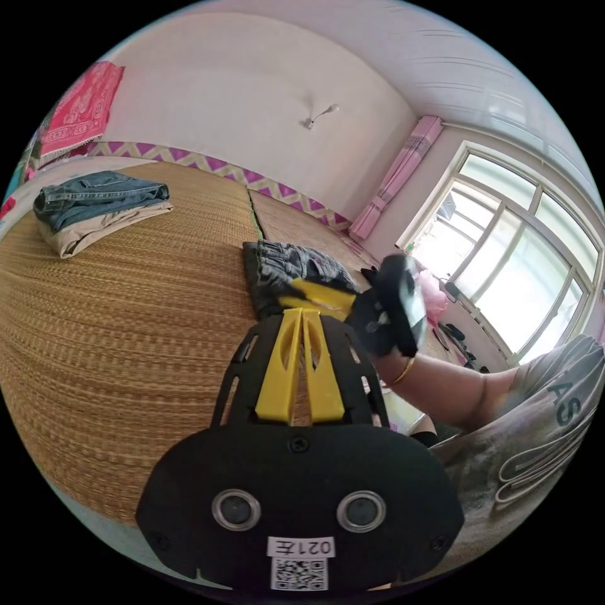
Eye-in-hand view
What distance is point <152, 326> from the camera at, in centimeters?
Roughly 31.4 cm.

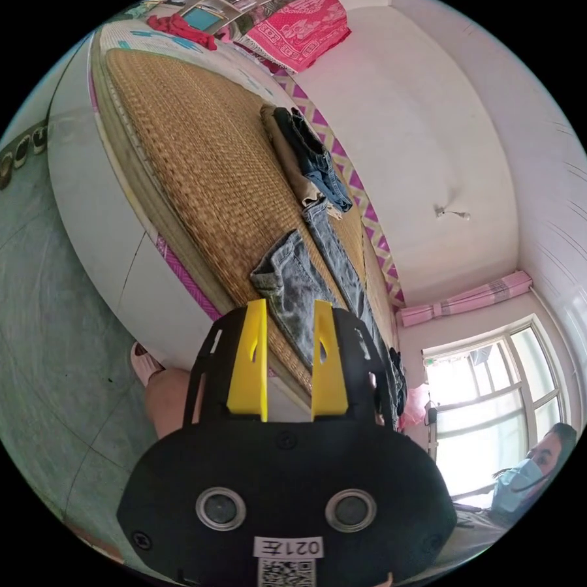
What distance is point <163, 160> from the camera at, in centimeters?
Roughly 24.8 cm.

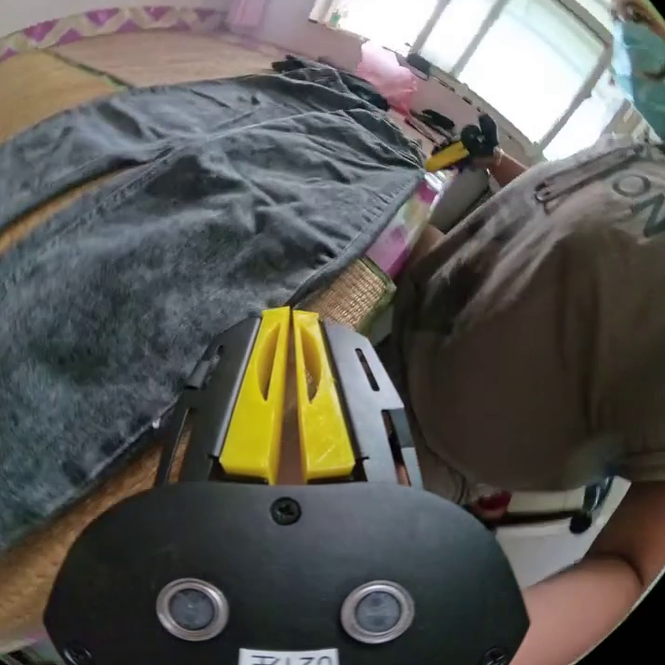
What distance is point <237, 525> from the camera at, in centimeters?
Roughly 9.2 cm.

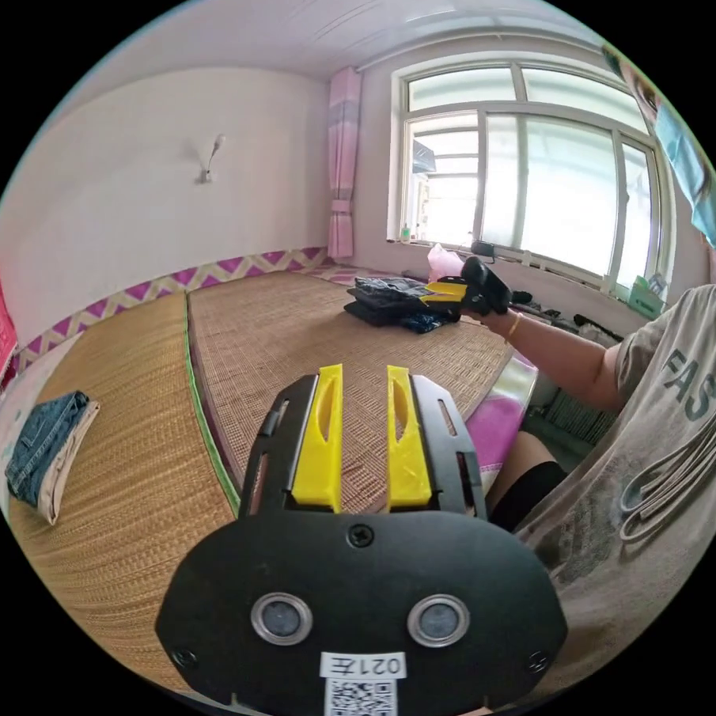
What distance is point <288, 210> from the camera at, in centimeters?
Roughly 286.1 cm.

